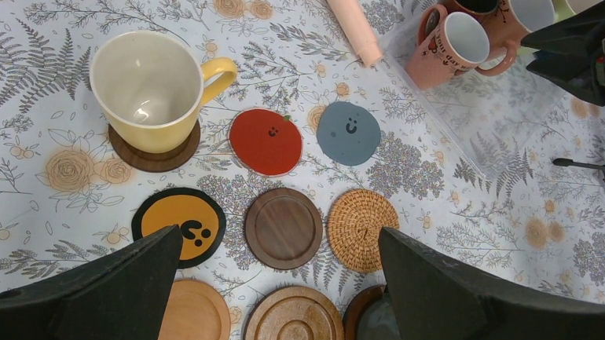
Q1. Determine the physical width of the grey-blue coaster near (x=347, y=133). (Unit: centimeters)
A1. 8.1 centimeters

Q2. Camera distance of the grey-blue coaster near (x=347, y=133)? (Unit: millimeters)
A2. 426 millimeters

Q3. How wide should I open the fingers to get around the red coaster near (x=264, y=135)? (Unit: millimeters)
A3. 86 millimeters

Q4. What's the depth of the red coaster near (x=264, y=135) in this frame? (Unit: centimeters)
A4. 38.9 centimeters

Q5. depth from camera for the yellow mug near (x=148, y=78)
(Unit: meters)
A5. 0.315 meters

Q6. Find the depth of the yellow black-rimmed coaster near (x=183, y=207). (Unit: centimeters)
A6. 34.7 centimeters

